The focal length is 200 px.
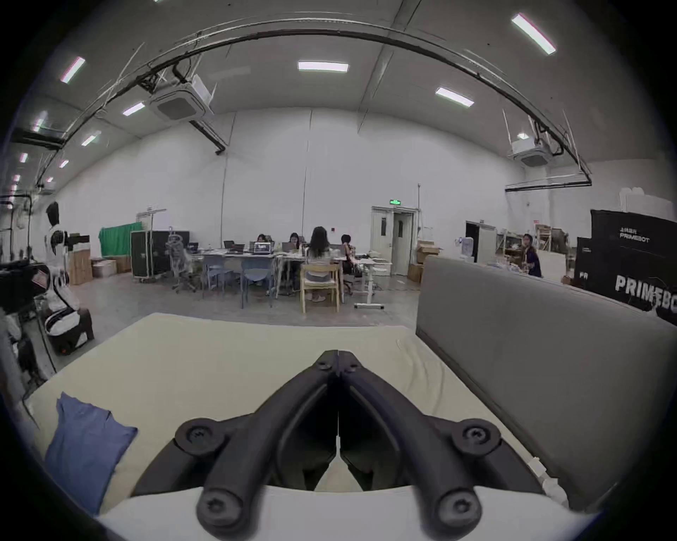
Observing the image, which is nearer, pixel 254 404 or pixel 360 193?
pixel 254 404

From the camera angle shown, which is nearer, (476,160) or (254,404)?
(254,404)

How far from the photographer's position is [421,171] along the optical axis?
5307mm

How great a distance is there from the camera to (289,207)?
17.610 ft

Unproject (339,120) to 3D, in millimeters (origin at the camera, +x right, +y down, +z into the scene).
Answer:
(42, -4565, 4974)

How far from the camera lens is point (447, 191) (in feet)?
17.758

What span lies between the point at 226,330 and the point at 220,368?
41.8 cm

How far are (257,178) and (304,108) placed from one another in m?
2.705

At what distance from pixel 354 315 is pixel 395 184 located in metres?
4.258

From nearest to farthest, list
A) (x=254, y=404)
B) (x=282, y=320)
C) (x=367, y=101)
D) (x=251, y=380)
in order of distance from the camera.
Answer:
(x=254, y=404) → (x=251, y=380) → (x=282, y=320) → (x=367, y=101)

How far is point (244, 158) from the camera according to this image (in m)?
5.097

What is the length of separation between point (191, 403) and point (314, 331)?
2.744ft

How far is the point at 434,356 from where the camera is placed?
92.6 centimetres

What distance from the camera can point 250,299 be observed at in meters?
3.357

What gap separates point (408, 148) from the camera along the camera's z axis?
5.181 metres

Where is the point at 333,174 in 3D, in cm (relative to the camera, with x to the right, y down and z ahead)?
(-14.0, -273.8, 525.5)

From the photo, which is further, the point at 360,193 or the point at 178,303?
the point at 360,193

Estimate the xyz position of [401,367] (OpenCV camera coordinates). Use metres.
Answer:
(0.297, 0.456, 0.846)

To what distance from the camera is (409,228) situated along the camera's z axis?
18.588 ft

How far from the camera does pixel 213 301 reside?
3.023m

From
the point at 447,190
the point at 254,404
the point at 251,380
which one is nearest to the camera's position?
the point at 254,404

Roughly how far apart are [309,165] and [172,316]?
527.0cm

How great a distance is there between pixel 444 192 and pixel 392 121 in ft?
9.182
